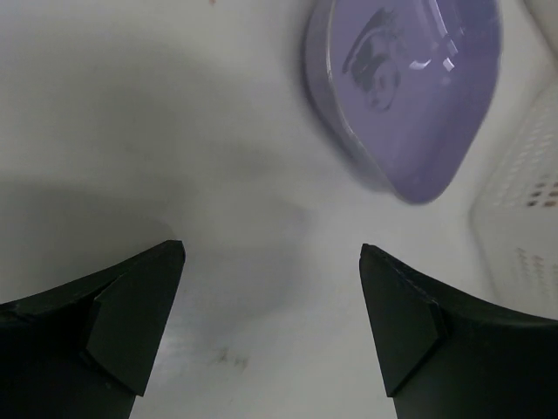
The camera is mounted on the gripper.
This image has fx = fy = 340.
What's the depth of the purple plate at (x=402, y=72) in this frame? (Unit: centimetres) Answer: about 22.6cm
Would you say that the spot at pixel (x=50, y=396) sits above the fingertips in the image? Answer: no
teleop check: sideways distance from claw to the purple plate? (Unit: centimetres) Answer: 8.7cm to the right
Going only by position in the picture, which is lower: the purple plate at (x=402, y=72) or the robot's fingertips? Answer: the robot's fingertips
